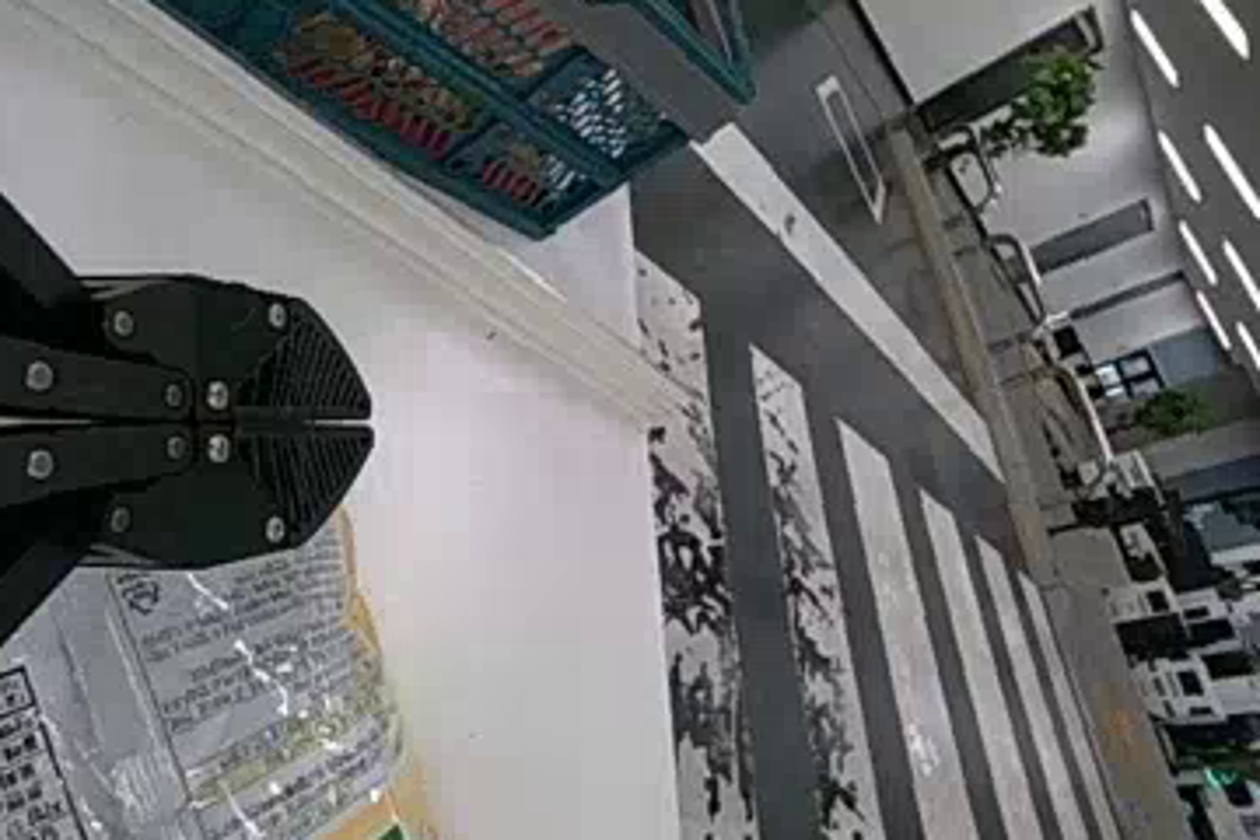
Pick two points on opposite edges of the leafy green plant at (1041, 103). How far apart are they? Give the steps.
Real size ≈ 103.3 cm
Edges: (1041, 54), (1041, 152)
Size in the image = 152 - 54 = 98 px
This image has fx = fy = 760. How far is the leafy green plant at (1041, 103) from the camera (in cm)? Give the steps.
Distance = focal length × real size / size in the image = 760 × 103.3 / 98 = 801.1 cm
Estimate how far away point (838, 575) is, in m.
2.65
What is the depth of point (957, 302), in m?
6.70
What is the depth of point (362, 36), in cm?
34.1
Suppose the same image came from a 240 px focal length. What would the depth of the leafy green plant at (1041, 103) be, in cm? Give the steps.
Distance = focal length × real size / size in the image = 240 × 103.3 / 98 = 253.0 cm
